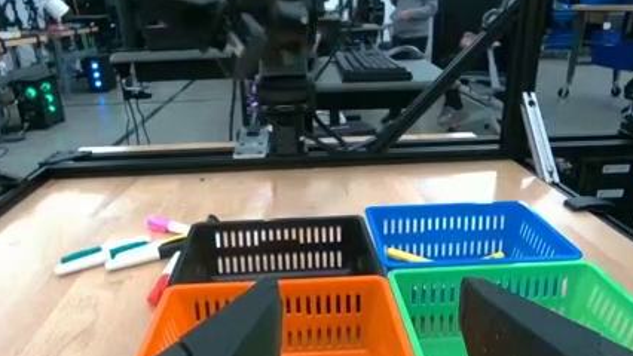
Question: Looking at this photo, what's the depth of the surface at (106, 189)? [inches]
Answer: 27.0

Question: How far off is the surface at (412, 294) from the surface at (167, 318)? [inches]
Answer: 6.7

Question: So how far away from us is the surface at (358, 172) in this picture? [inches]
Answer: 28.8

